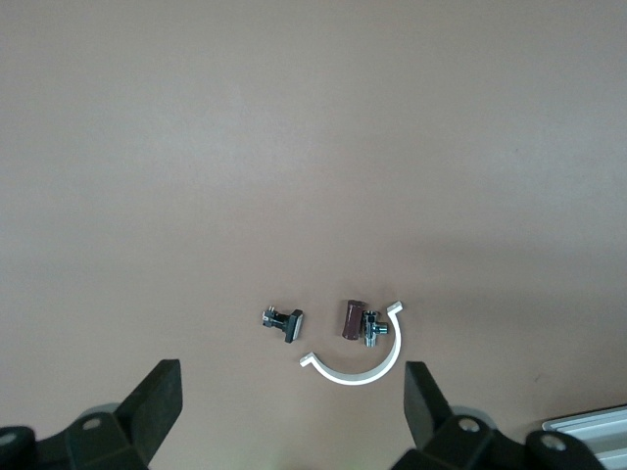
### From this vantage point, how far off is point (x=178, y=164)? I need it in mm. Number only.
635

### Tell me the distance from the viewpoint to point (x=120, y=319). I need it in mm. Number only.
683

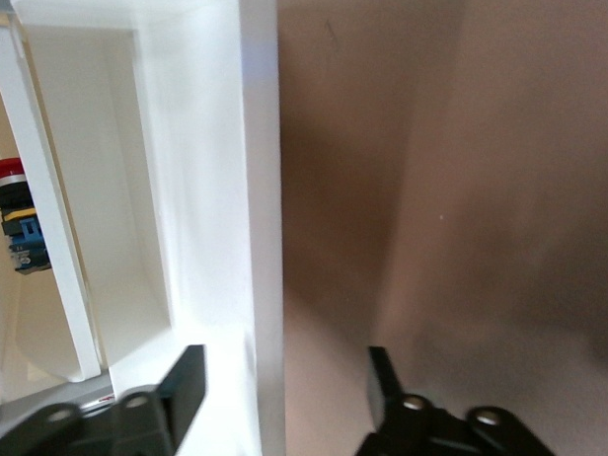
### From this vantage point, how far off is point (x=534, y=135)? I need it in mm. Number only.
129

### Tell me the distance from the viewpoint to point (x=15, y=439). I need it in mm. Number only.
94

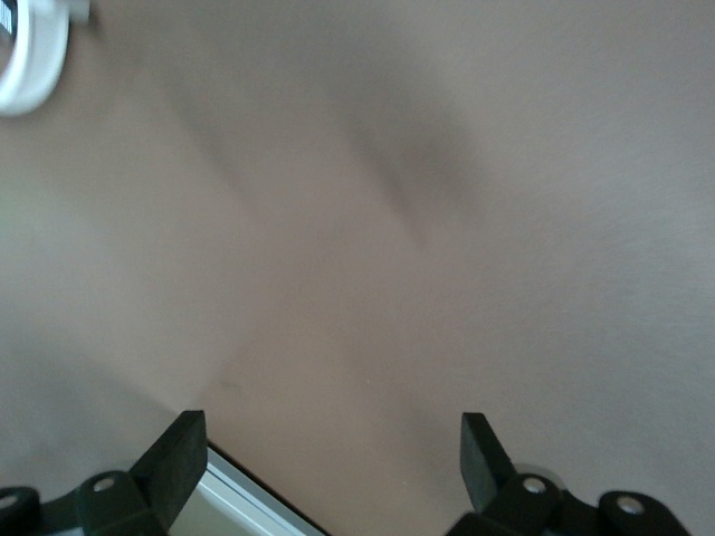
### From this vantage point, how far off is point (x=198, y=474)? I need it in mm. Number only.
144

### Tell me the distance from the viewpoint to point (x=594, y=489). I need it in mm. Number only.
289

